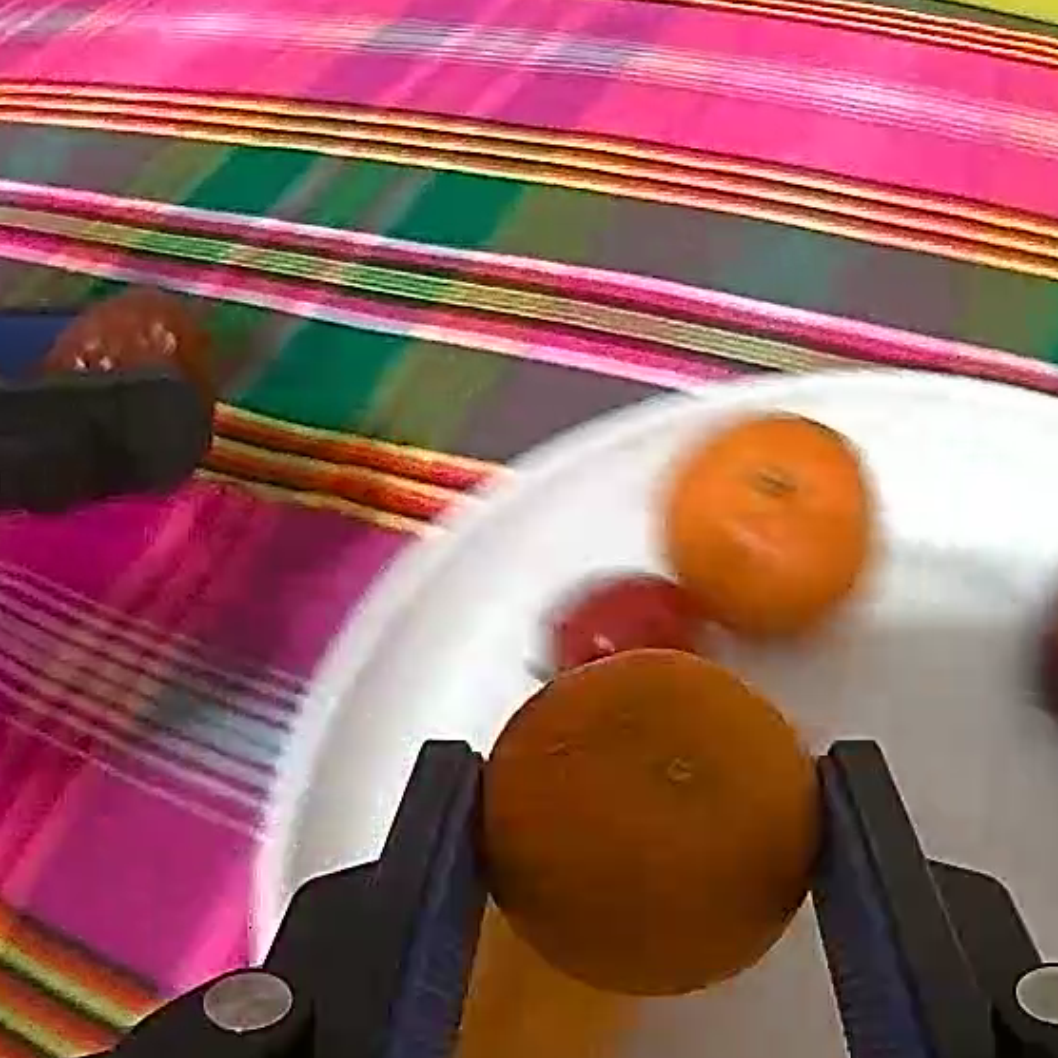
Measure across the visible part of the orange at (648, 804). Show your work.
Actual span ≈ 3.4 cm
Endpoints: (648, 649), (648, 994)
Apparent span = 994 - 649 = 345 px
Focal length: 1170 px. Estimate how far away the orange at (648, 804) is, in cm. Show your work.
Depth = focal length · actual span / apparent span = 1170 · 3.4 / 345 = 11.5 cm
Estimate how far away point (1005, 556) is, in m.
0.217
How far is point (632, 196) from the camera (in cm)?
32.8
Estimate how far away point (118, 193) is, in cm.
35.0
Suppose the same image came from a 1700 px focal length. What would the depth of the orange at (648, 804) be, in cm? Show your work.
Depth = focal length · actual span / apparent span = 1700 · 3.4 / 345 = 16.8 cm
